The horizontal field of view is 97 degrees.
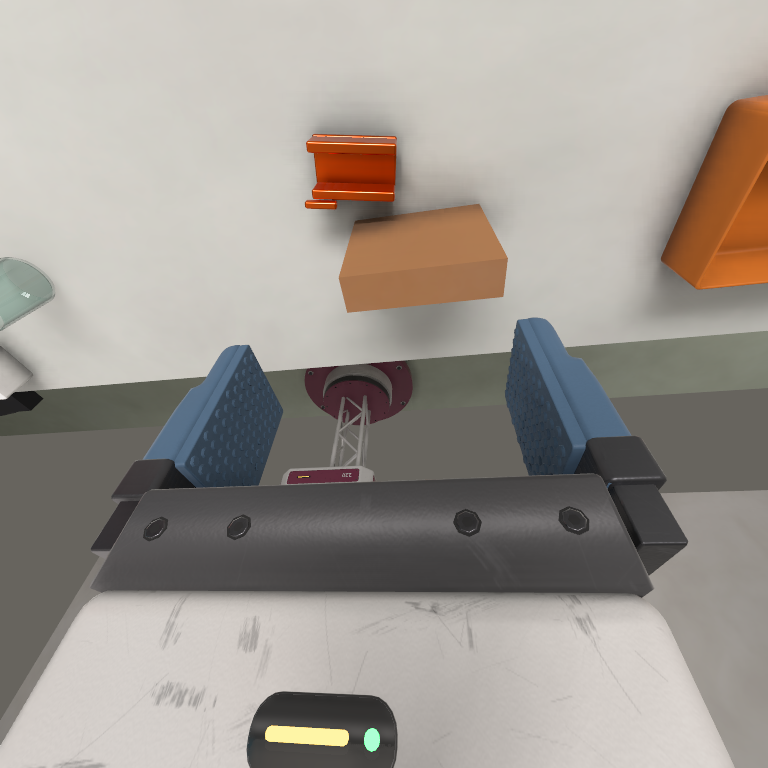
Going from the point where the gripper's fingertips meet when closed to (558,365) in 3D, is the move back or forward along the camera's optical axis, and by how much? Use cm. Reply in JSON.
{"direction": "back", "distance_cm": 3.8}

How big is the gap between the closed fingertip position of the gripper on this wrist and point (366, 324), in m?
0.295

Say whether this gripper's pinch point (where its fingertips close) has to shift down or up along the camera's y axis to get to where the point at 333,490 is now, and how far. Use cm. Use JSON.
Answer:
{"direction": "down", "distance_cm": 2.6}

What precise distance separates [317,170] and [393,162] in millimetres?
68

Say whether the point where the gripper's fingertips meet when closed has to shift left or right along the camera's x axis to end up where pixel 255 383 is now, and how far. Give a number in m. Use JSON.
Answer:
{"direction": "left", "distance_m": 0.048}

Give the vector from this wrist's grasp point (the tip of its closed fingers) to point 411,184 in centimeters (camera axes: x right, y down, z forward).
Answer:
(2.5, -17.8, 17.7)

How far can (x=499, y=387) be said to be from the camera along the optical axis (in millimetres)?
1759

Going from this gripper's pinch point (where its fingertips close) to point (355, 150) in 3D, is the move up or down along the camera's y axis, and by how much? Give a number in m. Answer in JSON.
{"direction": "up", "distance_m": 0.180}

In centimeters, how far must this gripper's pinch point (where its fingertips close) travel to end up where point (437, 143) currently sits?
25.7

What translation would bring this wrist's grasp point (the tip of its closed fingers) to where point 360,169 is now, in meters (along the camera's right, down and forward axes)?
(-0.021, -0.185, 0.166)

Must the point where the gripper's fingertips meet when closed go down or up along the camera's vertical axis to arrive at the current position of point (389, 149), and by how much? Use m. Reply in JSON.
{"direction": "up", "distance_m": 0.180}

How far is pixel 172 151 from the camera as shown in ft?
0.975

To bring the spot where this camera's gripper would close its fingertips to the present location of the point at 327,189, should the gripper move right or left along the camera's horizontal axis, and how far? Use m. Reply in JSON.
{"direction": "left", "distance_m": 0.048}

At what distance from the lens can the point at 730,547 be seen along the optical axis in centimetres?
214.2

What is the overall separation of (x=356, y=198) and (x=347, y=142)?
40mm

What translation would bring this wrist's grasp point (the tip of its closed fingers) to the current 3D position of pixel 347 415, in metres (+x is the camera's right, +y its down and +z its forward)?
(-0.182, 0.162, 1.545)

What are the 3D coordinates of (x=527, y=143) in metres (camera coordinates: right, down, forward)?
(0.121, -0.203, 0.283)

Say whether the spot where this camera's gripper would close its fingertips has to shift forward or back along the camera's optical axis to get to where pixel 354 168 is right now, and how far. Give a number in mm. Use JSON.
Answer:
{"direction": "forward", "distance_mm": 165}

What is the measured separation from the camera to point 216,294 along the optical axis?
0.396 m

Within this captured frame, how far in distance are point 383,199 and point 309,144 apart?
0.070 metres
